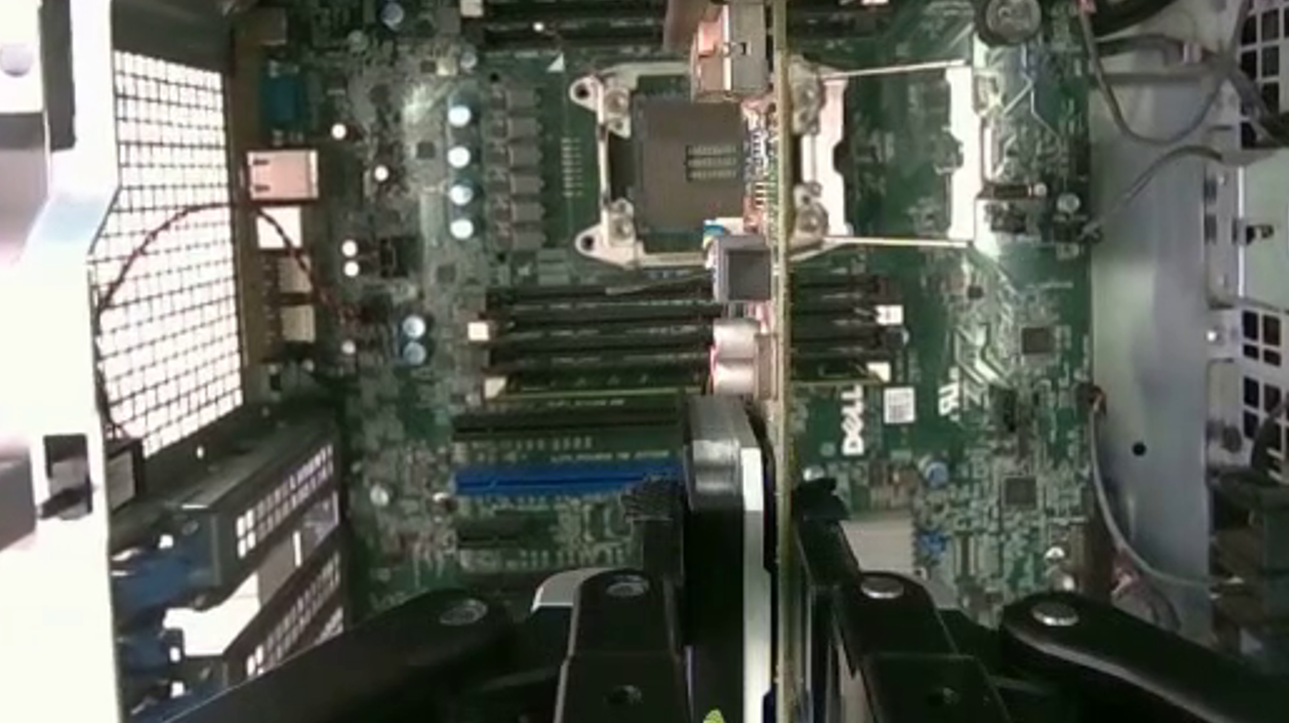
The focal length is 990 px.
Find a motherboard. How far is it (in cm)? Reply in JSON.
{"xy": [524, 191], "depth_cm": 36.2}
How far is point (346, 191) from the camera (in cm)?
36.4
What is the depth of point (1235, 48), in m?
0.35
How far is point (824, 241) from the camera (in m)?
0.37
